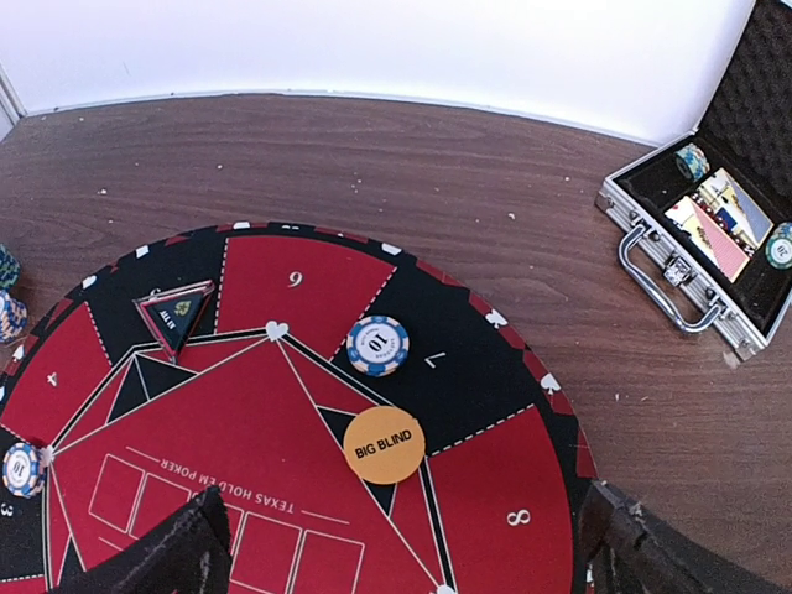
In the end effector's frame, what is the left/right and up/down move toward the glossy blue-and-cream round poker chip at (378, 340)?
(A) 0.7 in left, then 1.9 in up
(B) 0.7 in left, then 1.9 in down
(B) 0.7 in left, then 1.9 in down
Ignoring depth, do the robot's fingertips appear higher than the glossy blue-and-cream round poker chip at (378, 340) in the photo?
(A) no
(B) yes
(A) no
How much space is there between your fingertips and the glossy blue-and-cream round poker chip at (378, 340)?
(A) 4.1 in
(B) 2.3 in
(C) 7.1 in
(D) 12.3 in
(C) 7.1 in
